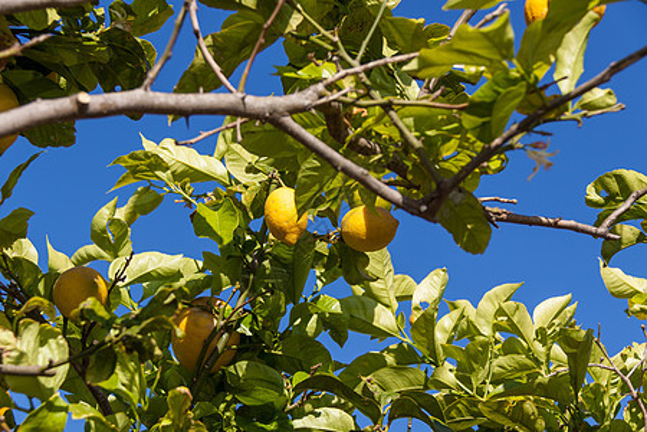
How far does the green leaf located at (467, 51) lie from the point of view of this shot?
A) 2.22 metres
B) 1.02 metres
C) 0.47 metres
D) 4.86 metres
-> B
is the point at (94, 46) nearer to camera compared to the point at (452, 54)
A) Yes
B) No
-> B
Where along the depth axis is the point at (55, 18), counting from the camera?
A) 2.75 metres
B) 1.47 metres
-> B
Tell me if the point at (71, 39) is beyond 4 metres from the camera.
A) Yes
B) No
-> B
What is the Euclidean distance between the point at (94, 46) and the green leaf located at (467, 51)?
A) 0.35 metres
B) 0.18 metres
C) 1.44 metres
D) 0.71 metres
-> D
